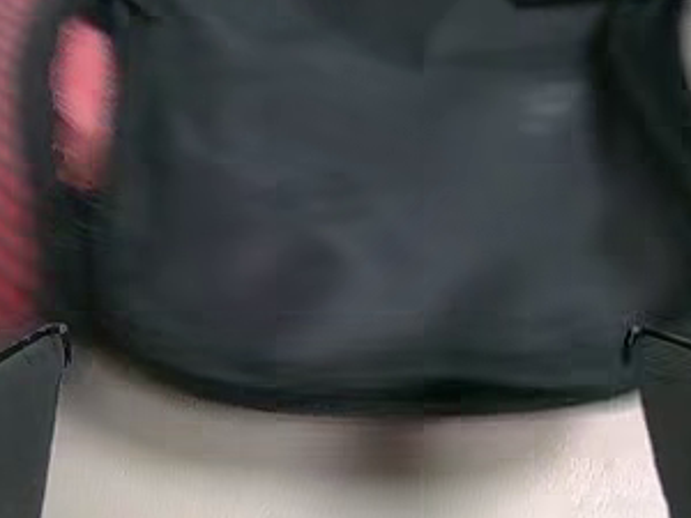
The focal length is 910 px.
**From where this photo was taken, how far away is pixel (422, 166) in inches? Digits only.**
7.6

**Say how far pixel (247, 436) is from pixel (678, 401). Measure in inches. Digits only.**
2.9

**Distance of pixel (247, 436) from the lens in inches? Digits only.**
5.8

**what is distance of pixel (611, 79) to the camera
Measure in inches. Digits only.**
8.4

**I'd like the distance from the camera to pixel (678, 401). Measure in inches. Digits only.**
3.8

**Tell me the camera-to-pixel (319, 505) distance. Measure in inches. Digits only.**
5.6

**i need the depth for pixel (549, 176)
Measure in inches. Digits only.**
7.7

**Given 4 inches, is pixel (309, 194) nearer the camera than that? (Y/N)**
N

